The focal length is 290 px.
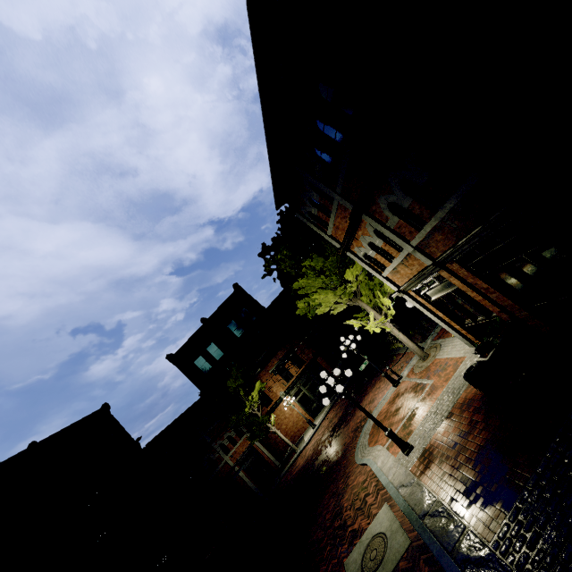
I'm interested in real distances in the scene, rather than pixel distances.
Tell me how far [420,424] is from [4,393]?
10218 centimetres

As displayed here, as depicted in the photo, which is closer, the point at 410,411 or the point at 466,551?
the point at 466,551

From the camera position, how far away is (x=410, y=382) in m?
13.6

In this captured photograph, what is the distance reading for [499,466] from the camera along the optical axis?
19.7 ft

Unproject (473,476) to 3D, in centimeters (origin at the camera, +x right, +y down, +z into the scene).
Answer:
(417, 425, 637)

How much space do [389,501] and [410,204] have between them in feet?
28.4

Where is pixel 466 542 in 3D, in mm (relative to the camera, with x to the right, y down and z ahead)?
(3377, 4819, 5363)

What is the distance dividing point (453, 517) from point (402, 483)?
2539 mm

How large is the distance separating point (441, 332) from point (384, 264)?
6709 mm

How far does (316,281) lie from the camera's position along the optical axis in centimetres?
1339

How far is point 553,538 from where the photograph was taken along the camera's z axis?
423cm

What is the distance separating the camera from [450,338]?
43.4 feet

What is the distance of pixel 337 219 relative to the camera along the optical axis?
1066 cm

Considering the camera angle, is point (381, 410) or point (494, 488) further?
point (381, 410)

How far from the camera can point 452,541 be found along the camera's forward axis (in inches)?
222

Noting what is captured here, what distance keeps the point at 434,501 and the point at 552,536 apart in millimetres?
2913

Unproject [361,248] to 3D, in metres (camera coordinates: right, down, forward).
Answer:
(2.93, -1.44, 11.09)

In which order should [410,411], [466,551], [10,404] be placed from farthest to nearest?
[10,404] → [410,411] → [466,551]

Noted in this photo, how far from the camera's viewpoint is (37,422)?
7550 centimetres

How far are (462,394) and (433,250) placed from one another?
4.74 metres

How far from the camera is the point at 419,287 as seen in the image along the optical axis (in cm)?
1068

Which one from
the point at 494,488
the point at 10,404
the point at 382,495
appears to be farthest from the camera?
the point at 10,404

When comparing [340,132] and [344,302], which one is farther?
[344,302]
